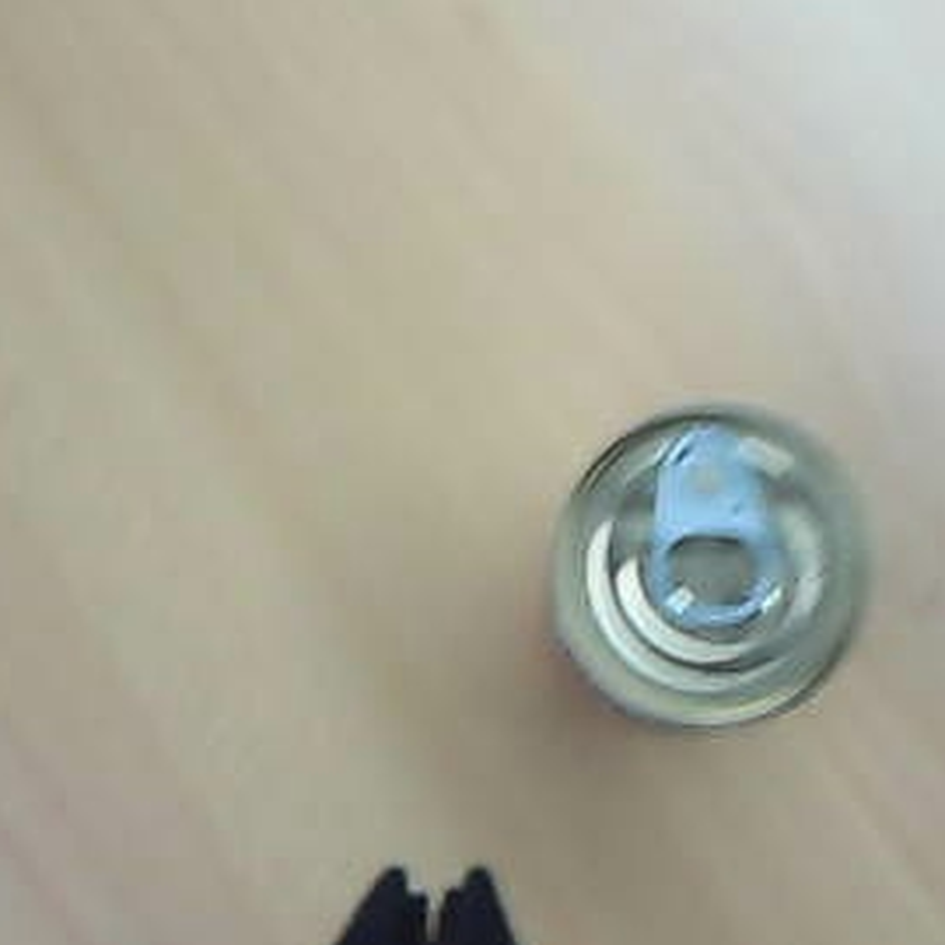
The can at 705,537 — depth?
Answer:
Around 27.3 cm.
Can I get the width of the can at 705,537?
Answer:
Close to 5.4 cm.
